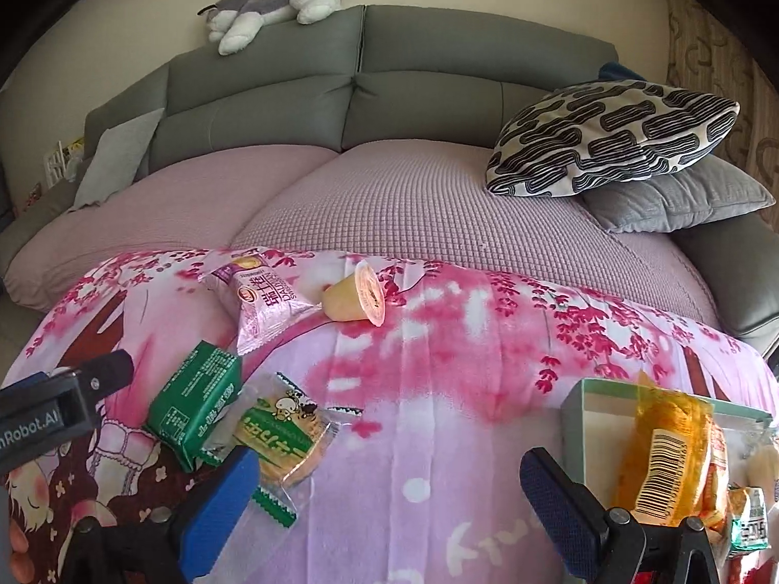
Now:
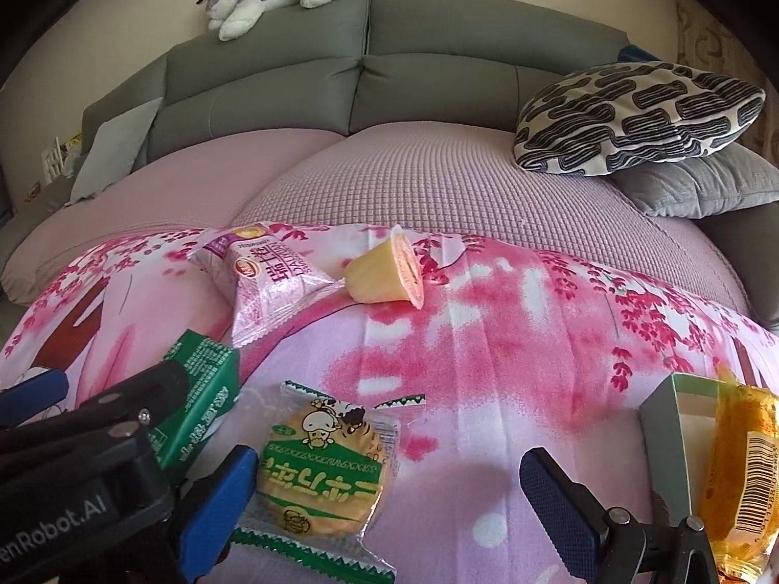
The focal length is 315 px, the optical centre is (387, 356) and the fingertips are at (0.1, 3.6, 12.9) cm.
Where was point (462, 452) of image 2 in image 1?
[399, 433]
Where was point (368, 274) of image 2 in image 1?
[339, 299]
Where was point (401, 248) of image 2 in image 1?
[364, 278]
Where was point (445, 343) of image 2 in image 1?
[396, 353]
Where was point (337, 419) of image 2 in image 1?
[298, 406]
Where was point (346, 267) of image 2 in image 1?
[325, 291]
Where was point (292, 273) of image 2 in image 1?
[281, 299]
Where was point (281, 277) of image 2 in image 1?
[273, 302]
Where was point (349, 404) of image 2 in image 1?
[310, 399]
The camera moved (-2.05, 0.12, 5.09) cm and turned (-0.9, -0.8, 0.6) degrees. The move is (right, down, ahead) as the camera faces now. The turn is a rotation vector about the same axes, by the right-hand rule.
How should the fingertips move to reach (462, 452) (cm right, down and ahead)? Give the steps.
Match in image 1: (399, 433)
Lens distortion: small
With the camera's turn undone = (399, 433) rotated by (0.9, 0.8, -0.6) degrees = (404, 428)
Parallax in x = 404 - 462 = -58 px
Pixels from centre = 404 - 387 = 17 px
Depth = (focal length × move right - pixels from centre × move ahead) / parallax = (315 × (-2.05) - 17 × 5.09) / (-58) = (-645.75 - 86.53) / (-58) = -732.28 / (-58) = 12.6 cm
Right of the camera ≈ 3.2 cm
Down from the camera ≈ 4.1 cm
From the fingertips = (right, down, depth) - fingertips = (3.2, 4.1, 12.6) - (0.1, 3.6, 12.9) = (3.1, 0.5, -0.3) cm
Would closing now pinch that exact spot? maybe
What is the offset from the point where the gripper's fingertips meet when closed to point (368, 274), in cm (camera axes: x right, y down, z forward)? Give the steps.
Match in image 1: (339, 299)
Lens distortion: small
With the camera's turn undone = (339, 299) rotated by (0.9, 0.8, -0.6) degrees = (343, 294)
Parallax in x = 343 - 368 = -25 px
Pixels from centre = 343 - 387 = -44 px
Depth = (focal length × move right - pixels from centre × move ahead) / parallax = (315 × (-2.05) - (-44) × 5.09) / (-25) = (-645.75 - (-223.96)) / (-25) = -421.79 / (-25) = 16.9 cm
Right of the camera = (x - centre x) × depth / focal length = (368 - 387) × 16.9 / 315 = -1.0 cm
Down from the camera = (y - centre y) × depth / focal length = (274 - 356) × 16.9 / 315 = -4.4 cm
From the fingertips = (right, down, depth) - fingertips = (-1.0, -4.4, 16.9) - (0.1, 3.6, 12.9) = (-1.1, -8.0, 4.0) cm
Would closing now pinch that exact spot? no
